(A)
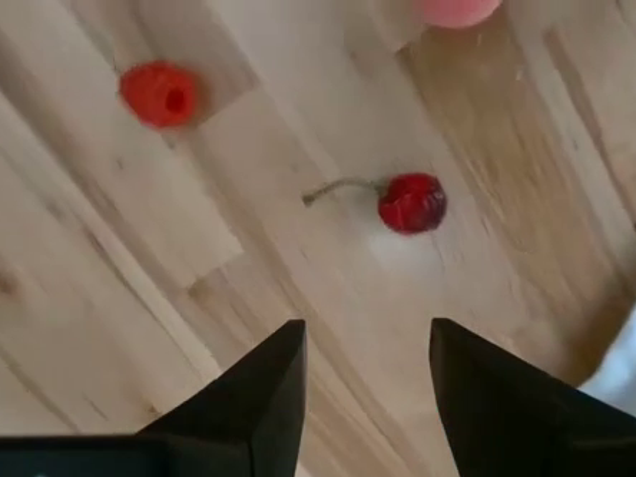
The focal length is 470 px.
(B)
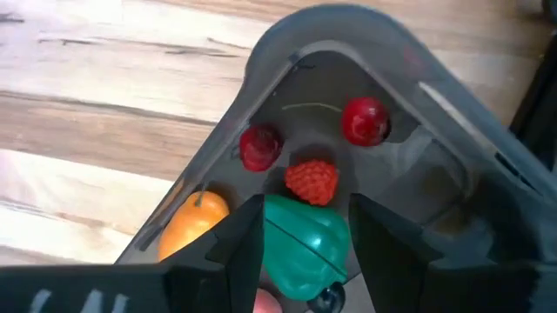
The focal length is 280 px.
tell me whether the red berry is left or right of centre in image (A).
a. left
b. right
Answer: a. left
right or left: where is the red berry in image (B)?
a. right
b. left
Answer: a. right
